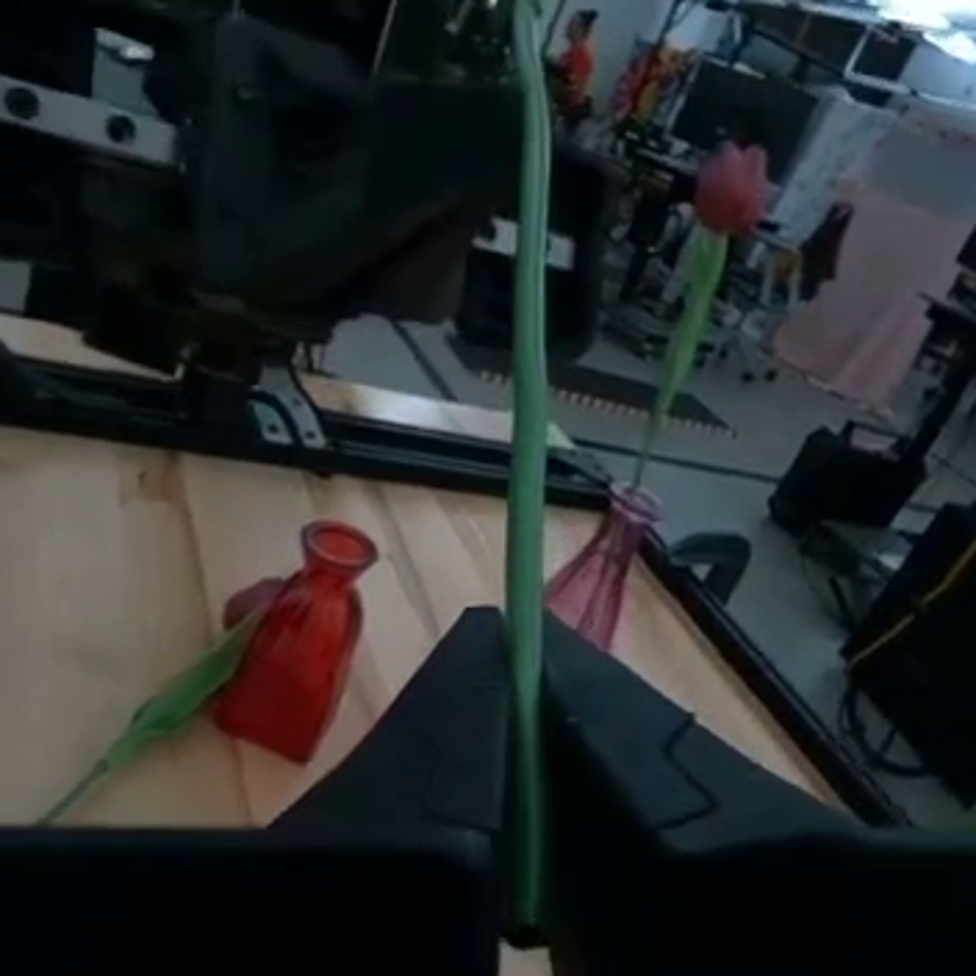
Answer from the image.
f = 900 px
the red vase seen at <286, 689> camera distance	42.5 centimeters
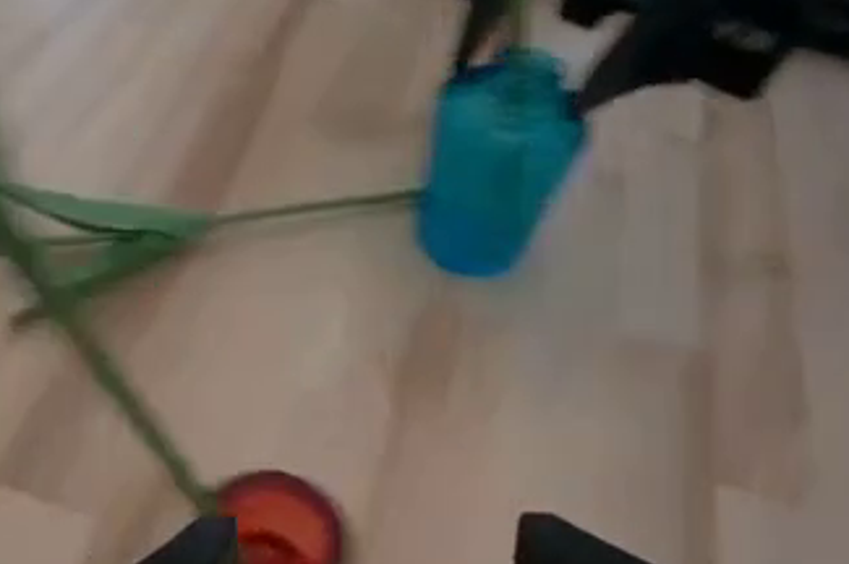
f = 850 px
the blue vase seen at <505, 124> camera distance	36.5 centimeters
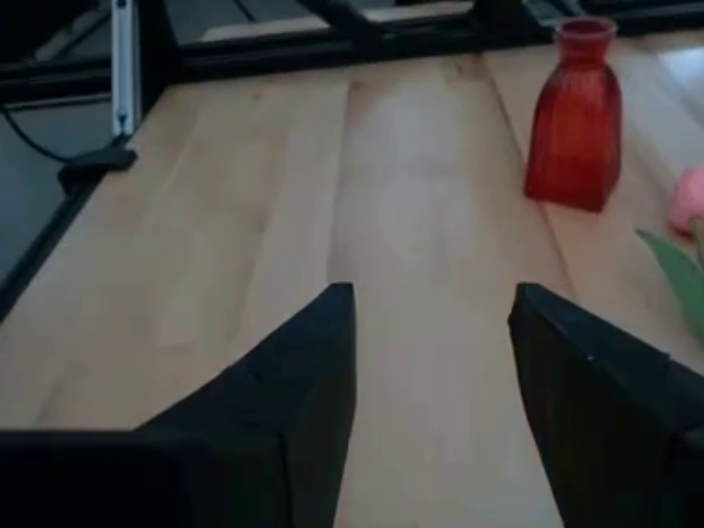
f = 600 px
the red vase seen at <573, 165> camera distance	37.2 centimeters
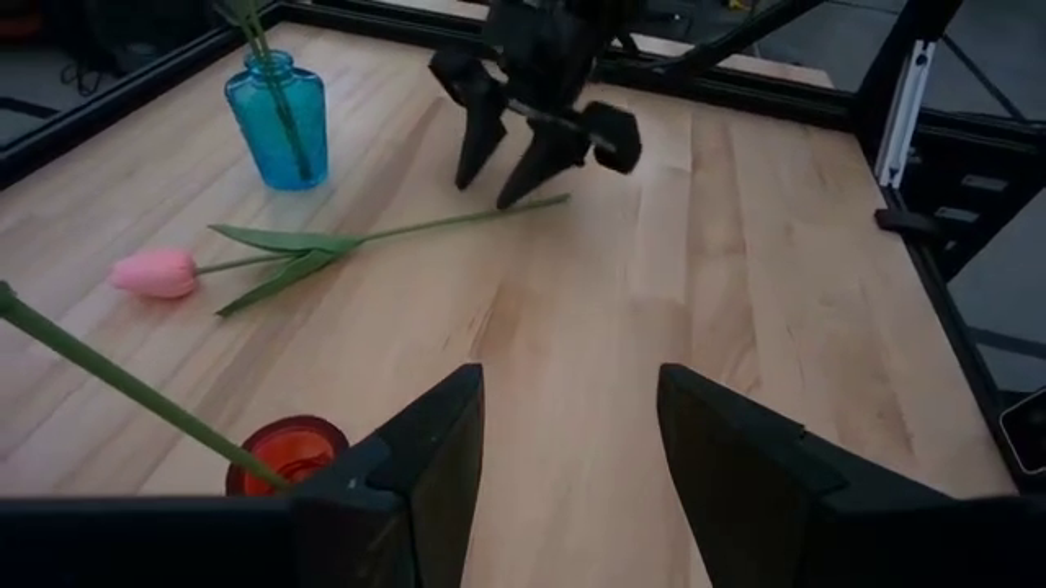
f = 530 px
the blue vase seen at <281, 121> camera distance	39.6 centimeters
